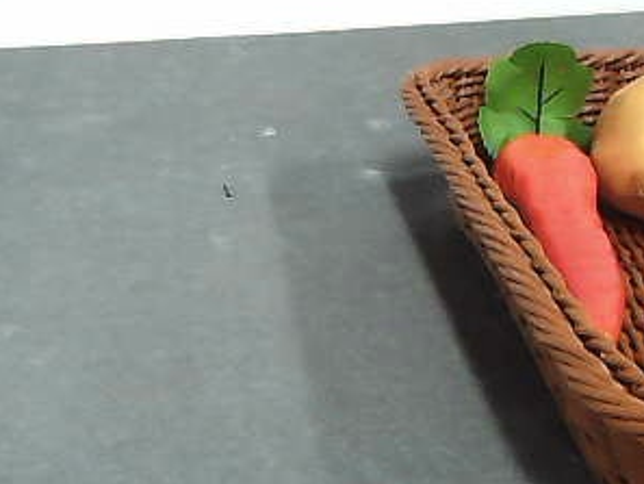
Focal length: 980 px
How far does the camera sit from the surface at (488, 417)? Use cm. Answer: 34 cm
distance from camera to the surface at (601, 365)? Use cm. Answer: 26 cm
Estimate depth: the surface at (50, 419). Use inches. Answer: 13 in
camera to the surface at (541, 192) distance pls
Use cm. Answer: 41 cm
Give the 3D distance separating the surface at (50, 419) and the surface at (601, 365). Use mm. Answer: 185 mm
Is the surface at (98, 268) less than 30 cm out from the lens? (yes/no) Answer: no
